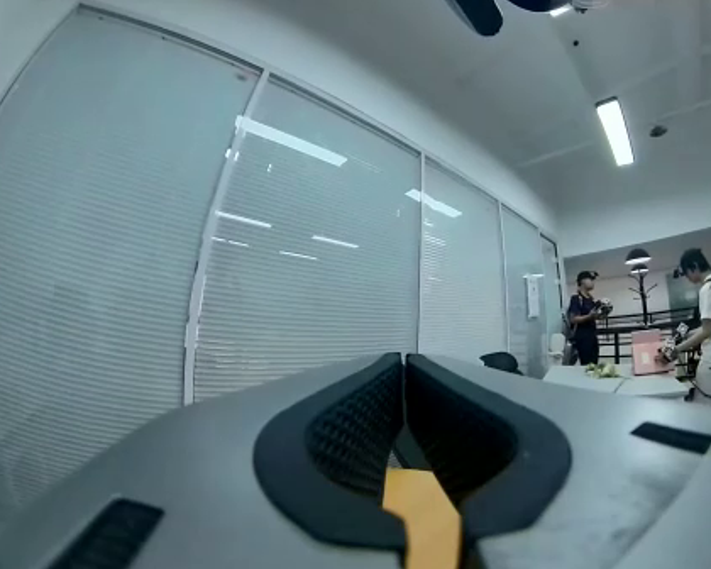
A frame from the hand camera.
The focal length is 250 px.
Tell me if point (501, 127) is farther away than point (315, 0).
Yes

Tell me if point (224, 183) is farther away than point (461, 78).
No

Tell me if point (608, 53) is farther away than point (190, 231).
Yes

